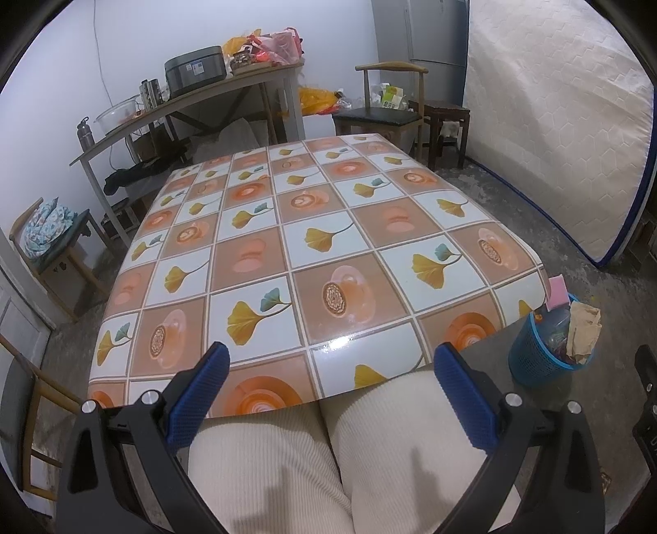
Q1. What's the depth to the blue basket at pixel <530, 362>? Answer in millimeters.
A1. 468

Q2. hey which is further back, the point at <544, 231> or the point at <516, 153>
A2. point at <516, 153>

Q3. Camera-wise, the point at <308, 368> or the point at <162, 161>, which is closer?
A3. point at <308, 368>

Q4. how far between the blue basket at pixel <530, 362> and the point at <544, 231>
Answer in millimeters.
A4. 913

